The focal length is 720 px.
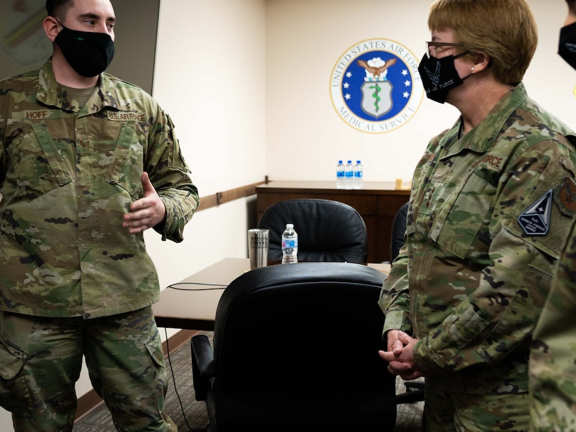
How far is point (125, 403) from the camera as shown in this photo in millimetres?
1938

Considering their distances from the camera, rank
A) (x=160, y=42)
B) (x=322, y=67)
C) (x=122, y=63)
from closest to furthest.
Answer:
(x=122, y=63) < (x=160, y=42) < (x=322, y=67)

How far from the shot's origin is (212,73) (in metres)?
4.91

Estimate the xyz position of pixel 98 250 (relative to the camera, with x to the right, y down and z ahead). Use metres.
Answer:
(-0.50, 0.09, 1.89)

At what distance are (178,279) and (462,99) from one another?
9.98 ft

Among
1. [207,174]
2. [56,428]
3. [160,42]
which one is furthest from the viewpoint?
[207,174]

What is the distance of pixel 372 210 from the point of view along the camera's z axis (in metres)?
5.25

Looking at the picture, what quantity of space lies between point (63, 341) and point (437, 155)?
1064 millimetres

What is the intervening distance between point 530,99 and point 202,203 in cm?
329

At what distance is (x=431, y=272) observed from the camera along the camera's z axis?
1.53m

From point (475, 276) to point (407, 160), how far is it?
4449mm

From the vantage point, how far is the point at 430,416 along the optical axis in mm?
1607

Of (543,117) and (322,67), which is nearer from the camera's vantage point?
(543,117)

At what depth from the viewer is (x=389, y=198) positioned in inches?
205

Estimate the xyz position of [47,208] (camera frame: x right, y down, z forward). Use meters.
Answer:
(-0.63, -0.02, 1.86)

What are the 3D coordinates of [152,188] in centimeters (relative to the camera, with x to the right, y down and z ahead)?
(-37, -7, 194)

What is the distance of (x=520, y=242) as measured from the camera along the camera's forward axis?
136cm

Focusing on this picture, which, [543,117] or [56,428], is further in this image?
[56,428]

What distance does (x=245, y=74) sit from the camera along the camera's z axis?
562cm

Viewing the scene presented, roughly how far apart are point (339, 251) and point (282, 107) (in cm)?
279

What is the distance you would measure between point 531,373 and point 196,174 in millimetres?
3745

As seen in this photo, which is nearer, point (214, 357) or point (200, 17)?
point (214, 357)

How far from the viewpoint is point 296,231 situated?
11.8ft
